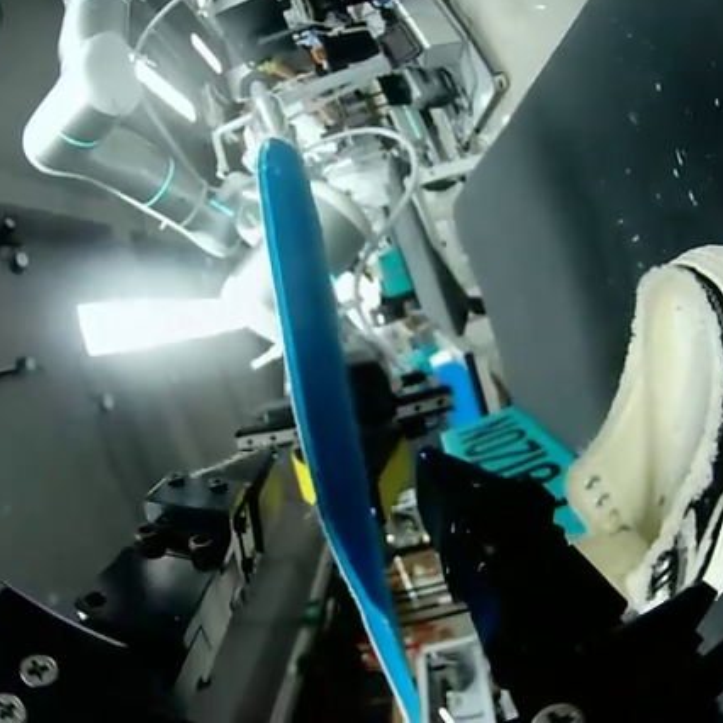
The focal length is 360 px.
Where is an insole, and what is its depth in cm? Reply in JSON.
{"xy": [313, 420], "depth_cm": 8.7}
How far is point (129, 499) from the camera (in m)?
1.995
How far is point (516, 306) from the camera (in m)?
0.470
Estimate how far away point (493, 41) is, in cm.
116.1
